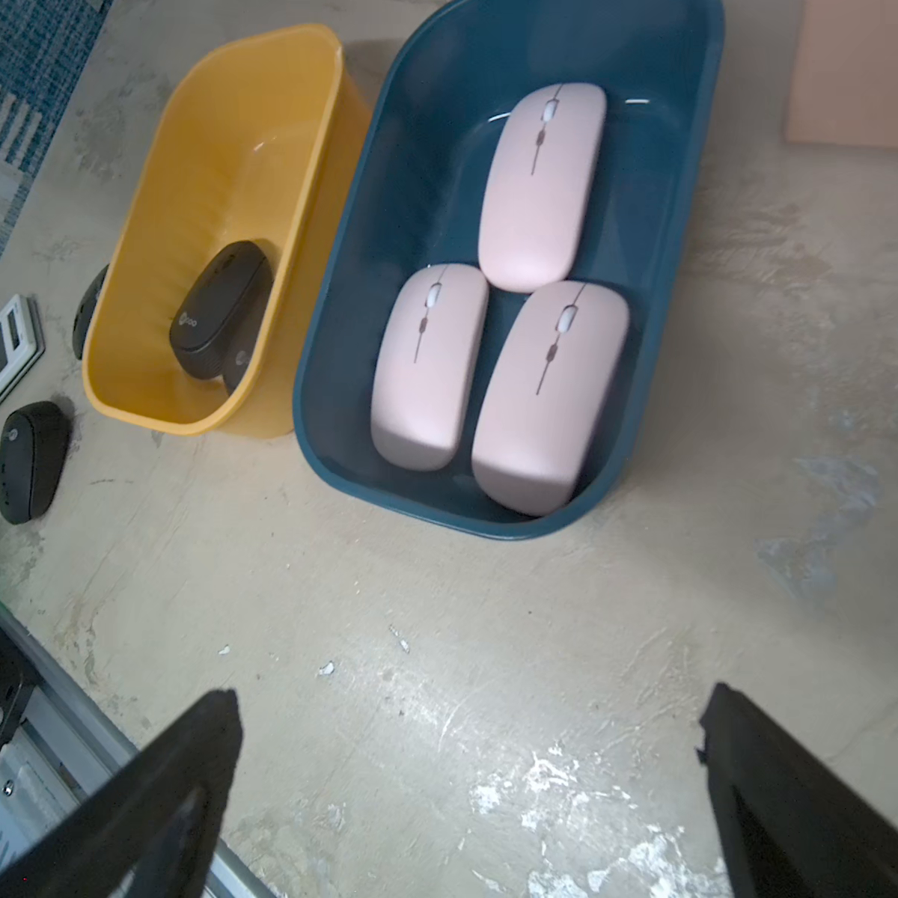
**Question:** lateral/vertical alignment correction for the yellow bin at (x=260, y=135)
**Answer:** Left by 6.6 inches and up by 4.5 inches

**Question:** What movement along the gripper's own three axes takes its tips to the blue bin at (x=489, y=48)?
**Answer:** Right by 0.3 inches, up by 5.7 inches and forward by 10.7 inches

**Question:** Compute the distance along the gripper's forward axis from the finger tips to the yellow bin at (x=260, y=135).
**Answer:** 15.4 inches

